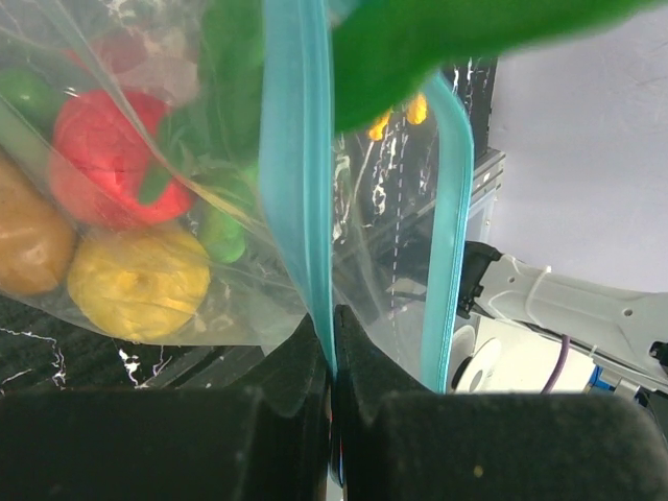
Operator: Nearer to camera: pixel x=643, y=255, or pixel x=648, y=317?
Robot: Pixel x=648, y=317
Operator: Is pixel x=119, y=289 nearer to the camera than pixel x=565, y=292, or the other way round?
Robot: Pixel x=119, y=289
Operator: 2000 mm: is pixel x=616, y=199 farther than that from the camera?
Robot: No
